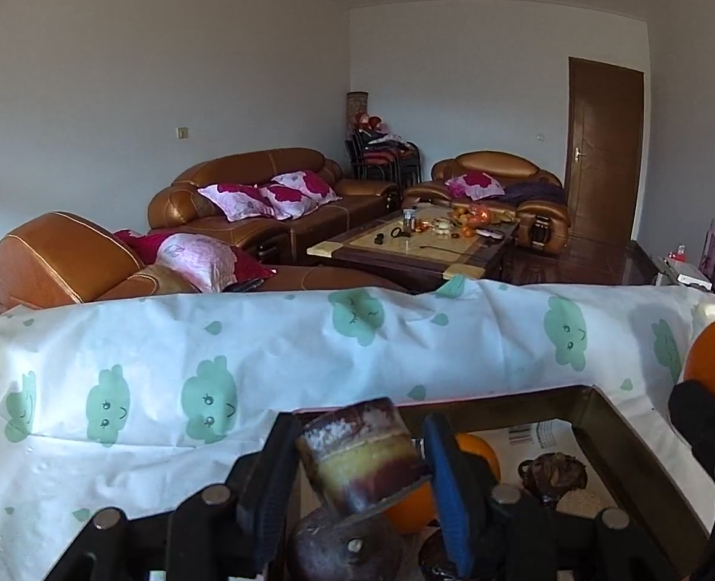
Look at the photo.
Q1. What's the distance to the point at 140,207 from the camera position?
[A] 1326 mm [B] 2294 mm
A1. B

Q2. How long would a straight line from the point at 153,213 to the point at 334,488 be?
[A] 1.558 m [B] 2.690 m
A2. B

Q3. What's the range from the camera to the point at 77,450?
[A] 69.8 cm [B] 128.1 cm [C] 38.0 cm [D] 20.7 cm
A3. D

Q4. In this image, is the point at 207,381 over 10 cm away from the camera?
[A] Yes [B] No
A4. A

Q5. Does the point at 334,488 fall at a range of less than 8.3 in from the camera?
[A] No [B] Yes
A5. B

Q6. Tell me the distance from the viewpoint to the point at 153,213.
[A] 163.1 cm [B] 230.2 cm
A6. B

